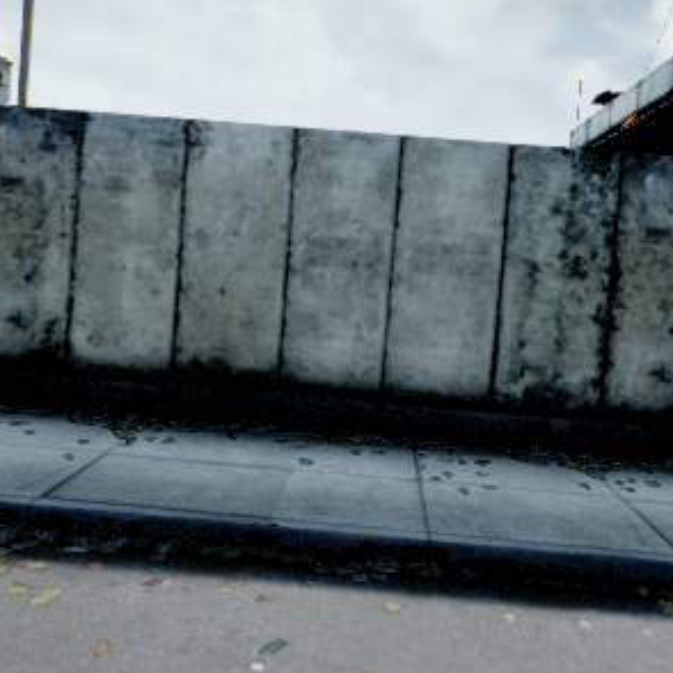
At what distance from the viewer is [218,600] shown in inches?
184

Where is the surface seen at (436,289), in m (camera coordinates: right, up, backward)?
(1.14, 0.55, -8.19)

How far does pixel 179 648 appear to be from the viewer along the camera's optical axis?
161 inches

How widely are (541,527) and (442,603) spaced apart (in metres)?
1.36

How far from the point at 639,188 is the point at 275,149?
4090 millimetres

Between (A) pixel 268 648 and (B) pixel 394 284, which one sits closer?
(A) pixel 268 648

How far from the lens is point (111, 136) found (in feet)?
27.1

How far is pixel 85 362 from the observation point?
8538mm

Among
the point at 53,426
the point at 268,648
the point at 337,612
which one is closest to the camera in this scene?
the point at 268,648

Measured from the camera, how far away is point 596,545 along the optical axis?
5497 mm

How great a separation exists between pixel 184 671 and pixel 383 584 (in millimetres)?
1609

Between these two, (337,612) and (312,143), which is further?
(312,143)

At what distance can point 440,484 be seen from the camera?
6.80 m

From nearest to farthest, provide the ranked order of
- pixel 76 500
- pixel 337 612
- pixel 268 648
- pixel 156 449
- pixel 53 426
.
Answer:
1. pixel 268 648
2. pixel 337 612
3. pixel 76 500
4. pixel 156 449
5. pixel 53 426

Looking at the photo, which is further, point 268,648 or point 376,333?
point 376,333

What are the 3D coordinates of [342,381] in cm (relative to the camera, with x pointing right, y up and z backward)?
(8, -48, -836)

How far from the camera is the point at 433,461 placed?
760cm

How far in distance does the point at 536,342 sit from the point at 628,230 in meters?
1.61

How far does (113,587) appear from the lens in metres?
4.77

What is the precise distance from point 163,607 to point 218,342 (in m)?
4.19

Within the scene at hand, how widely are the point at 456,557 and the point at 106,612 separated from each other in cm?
242

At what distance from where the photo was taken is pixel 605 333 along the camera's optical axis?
811cm

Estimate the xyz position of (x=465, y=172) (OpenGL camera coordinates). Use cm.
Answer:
(146, 185, -805)
